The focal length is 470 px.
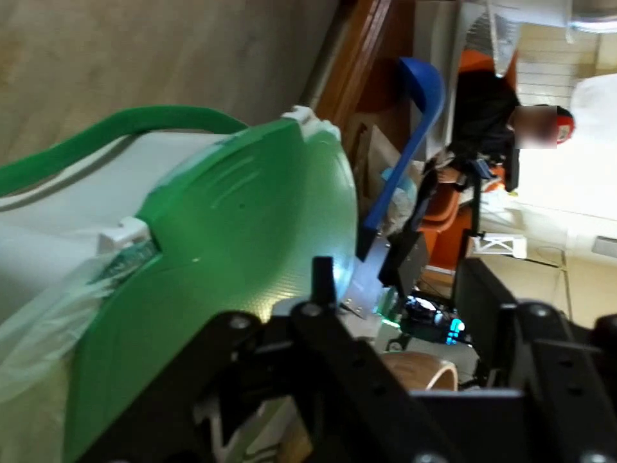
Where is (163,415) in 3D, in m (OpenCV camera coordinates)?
(-0.027, 0.034, 0.087)

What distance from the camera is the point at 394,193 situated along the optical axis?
0.522 m

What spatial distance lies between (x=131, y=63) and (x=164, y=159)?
0.556 feet

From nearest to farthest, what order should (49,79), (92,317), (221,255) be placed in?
(92,317), (221,255), (49,79)

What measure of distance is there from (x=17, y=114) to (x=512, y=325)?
1.236 feet

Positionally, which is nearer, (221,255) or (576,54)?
(221,255)

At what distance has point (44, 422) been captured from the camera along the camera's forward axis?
188 mm

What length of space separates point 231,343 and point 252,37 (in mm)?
523

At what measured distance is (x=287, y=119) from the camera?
26.2 centimetres

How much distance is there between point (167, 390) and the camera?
93 millimetres

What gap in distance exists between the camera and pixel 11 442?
195 mm

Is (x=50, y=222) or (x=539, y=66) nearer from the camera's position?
(x=50, y=222)

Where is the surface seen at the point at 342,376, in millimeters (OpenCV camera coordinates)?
(7, 28, 91)

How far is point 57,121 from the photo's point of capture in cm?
38.5

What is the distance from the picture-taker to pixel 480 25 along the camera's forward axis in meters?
0.621

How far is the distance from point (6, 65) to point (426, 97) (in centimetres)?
39.4

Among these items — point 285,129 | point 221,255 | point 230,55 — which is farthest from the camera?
point 230,55

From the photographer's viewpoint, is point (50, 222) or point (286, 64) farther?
point (286, 64)

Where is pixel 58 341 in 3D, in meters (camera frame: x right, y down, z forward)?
(-0.092, 0.041, 0.175)

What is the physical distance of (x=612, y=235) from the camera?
3621mm

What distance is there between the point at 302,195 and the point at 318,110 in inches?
9.48

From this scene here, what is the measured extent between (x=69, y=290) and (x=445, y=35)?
0.557m

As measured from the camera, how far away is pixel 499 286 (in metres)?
0.140
